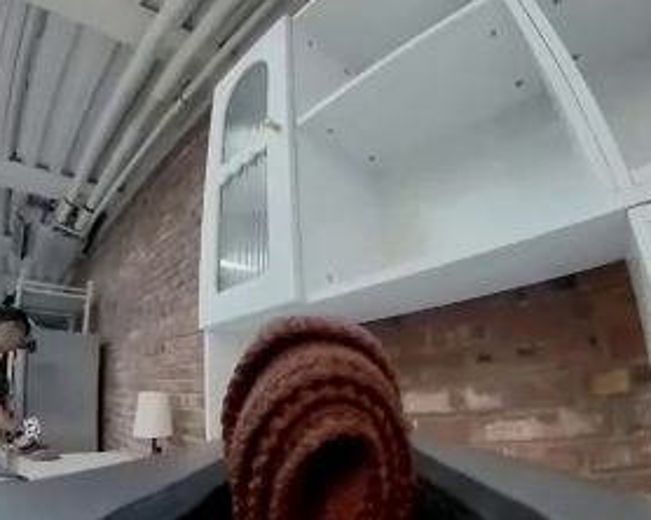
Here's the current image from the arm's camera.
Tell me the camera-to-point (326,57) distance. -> About 76.7 centimetres
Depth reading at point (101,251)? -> About 296.1 centimetres
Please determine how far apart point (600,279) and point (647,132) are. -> About 24.6 centimetres
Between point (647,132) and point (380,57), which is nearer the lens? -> Point (647,132)
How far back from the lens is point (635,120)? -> About 42.3 centimetres
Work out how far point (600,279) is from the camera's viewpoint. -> About 49.0 centimetres
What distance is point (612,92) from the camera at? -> About 45.1 centimetres
